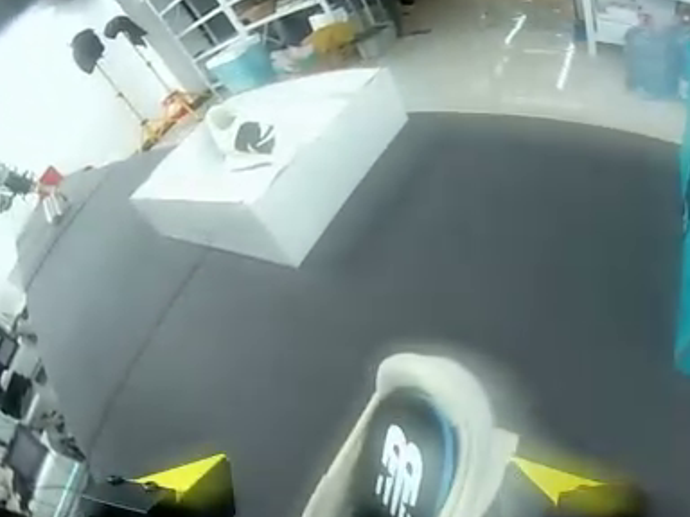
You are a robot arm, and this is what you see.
Q1. Looking at this photo, is the spot at pixel column 58, row 417 or the spot at pixel column 577, row 403 farther from where the picture was taken?
A1. The spot at pixel column 58, row 417

Q2. Need to know how much deeper the spot at pixel column 649, row 115 is than the spot at pixel column 135, row 304.
A2. 83.4 centimeters

Q3. Along the viewing direction, how far away is the spot at pixel column 211, row 320?
A3. 44.2 centimeters

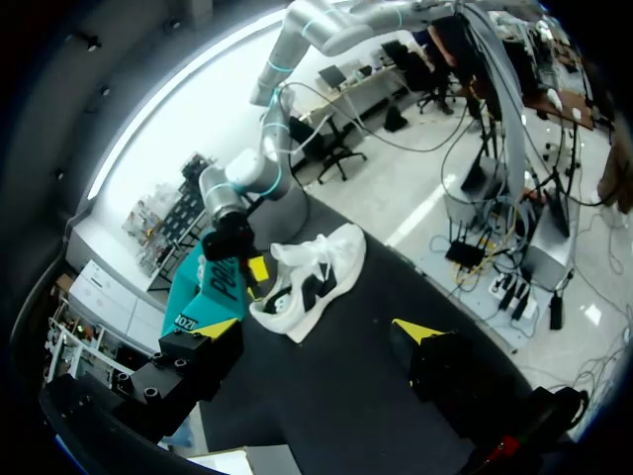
Q4. Looking at this photo, is the spot at pixel column 384, row 191 or the spot at pixel column 202, row 117 farther from where the picture was taken?
A4. The spot at pixel column 202, row 117

Q5. Need to know how much deeper the spot at pixel column 326, row 151 is than the spot at pixel column 220, row 201.
A5. 165.8 centimeters

Q6. Along the viewing direction, how far away is the spot at pixel column 488, row 306?
A6. 66.7 centimeters

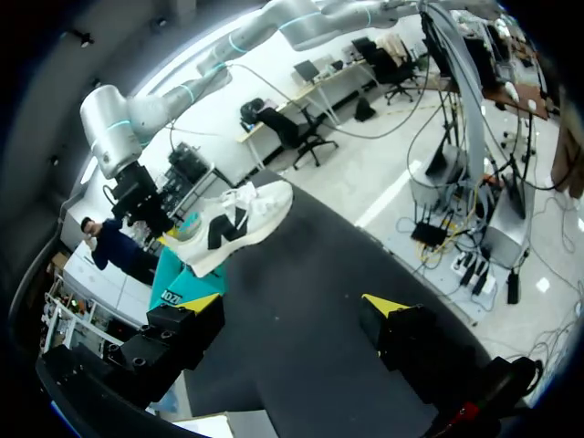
Q7. Looking at this photo, is the spot at pixel column 391, row 88 or the spot at pixel column 309, row 125 farther from where the picture was taken?
A7. The spot at pixel column 391, row 88

Q8. Need to know how much deeper the spot at pixel column 362, row 161 is than the spot at pixel column 406, row 215.
A8. 77.6 centimeters

Q9. Along the viewing direction, how far away is the spot at pixel column 297, row 311?
A9. 38.2 centimeters

